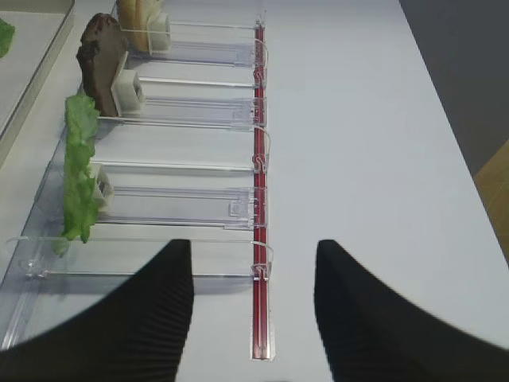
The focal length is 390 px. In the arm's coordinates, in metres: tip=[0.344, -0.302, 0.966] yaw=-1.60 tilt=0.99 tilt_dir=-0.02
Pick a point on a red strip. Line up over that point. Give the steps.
Red strip: pixel (260, 290)
Where the gripper would land: (255, 363)
Offset right in the image ≈ 0.004 m
Offset up in the image ≈ 0.049 m
Image right, in the arm's axes = (cos(yaw), sin(yaw)) = (cos(-1.60), sin(-1.60)) = (-0.029, -1.000)
Image up, in the arm's axes = (-sin(yaw), cos(yaw)) = (1.000, -0.029)
Move = offset right * image right + offset up * image up = 0.004 * (-0.029, -1.000) + 0.049 * (1.000, -0.029) = (0.049, -0.005) m
Goal = tip + move = (0.344, -0.302) + (0.049, -0.005) = (0.393, -0.307) m
Length of the move = sqrt(0.049^2 + (-0.005)^2) = 0.049 m
Lined up before the move (within 0.02 m)? 0.049 >= 0.02, so no
